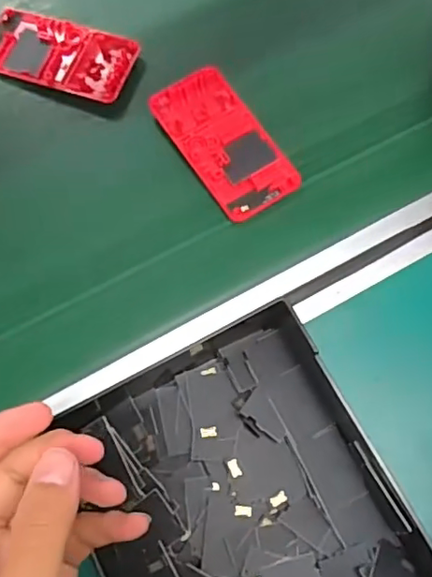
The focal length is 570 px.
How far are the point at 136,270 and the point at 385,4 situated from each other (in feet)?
1.185

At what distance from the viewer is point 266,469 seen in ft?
1.095

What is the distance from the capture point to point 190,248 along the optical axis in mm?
410

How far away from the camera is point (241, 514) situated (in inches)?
12.82

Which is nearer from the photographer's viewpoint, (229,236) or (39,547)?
(39,547)

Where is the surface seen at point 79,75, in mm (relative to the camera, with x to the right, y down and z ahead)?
(-107, -165, 459)

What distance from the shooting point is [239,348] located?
35.4 centimetres

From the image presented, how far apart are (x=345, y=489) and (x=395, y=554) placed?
0.046 m

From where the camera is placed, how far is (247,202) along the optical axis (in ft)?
1.372

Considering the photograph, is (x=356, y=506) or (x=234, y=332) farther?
(x=234, y=332)

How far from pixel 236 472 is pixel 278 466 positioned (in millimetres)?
25

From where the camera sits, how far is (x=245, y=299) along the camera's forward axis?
397 mm

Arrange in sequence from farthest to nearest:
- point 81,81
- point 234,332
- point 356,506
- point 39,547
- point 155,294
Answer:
point 81,81 → point 155,294 → point 234,332 → point 356,506 → point 39,547

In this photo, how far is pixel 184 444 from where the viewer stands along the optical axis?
33.8 cm

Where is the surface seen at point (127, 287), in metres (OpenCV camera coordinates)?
(-0.062, -0.001, 0.404)

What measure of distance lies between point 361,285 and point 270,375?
10.1cm

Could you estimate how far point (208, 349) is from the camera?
36.5 centimetres

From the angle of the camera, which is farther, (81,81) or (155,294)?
(81,81)

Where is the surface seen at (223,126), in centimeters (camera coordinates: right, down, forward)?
(0.5, -12.1, 43.8)

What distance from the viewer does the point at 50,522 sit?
219 mm

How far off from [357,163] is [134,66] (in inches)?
7.52

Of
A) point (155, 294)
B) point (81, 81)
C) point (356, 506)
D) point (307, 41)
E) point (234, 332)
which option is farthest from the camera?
point (307, 41)

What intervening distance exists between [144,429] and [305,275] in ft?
0.501
